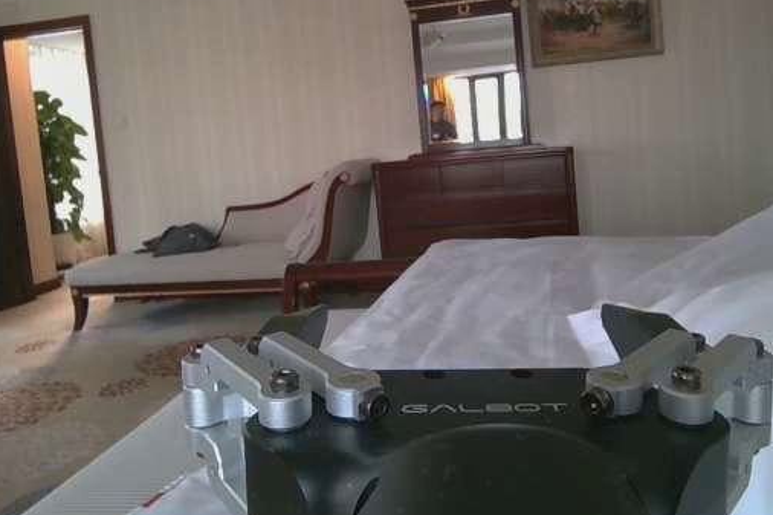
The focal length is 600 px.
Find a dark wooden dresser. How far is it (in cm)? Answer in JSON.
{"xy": [497, 193], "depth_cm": 342.7}
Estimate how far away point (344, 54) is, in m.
3.99
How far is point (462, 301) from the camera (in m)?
1.28
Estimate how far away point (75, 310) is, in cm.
364.0
